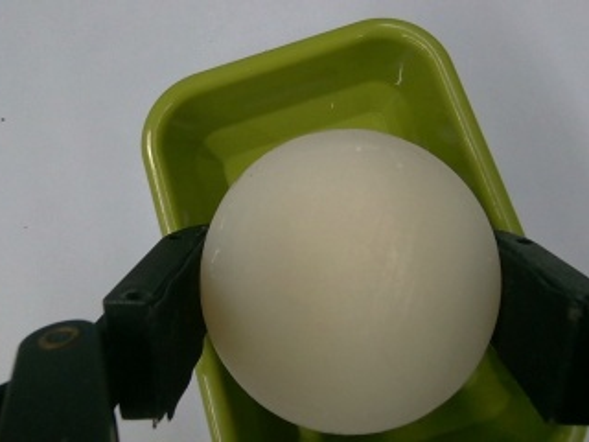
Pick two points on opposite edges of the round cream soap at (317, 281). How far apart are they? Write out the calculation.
Real span ~ 5.5 cm
Edges: (201, 281), (499, 281)
Apparent span = 499 - 201 = 298 px
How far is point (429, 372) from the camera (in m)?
0.07
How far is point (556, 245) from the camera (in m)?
0.14
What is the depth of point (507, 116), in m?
0.14
